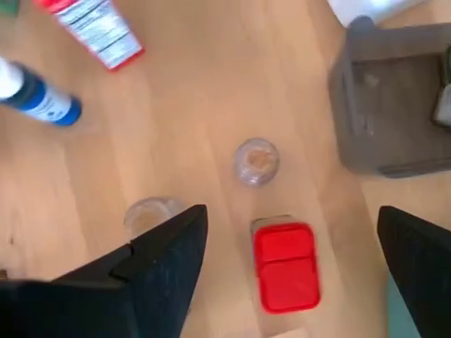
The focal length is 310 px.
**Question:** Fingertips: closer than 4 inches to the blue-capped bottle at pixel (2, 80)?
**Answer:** no

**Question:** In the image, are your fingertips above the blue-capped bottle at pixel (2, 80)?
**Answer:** no

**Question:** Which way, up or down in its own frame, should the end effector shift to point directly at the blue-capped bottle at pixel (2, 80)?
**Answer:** up

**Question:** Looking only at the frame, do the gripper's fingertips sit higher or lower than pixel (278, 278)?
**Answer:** higher

